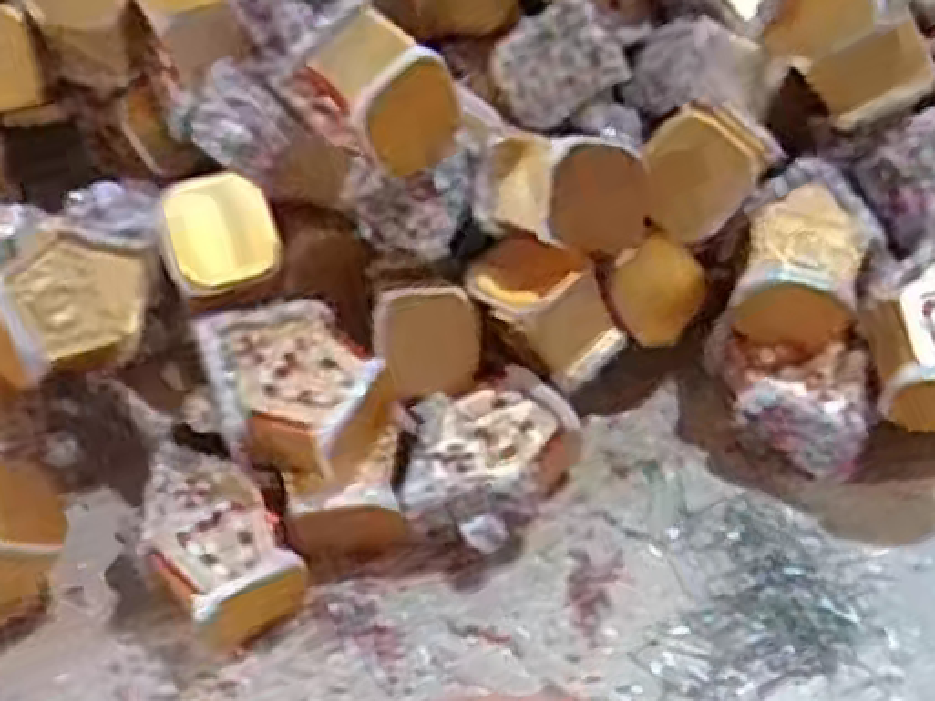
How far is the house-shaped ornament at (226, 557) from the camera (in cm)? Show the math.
Edge pixels: (157, 449), (268, 629)
Real span ≈ 9.2 cm
Span in pixels = √((268 - 157)² + (629 - 449)²) = 211 px
Focal length ≈ 1240 px
Depth = focal length × real span / span in pixels = 1240 × 9.2 / 211 = 54.1 cm
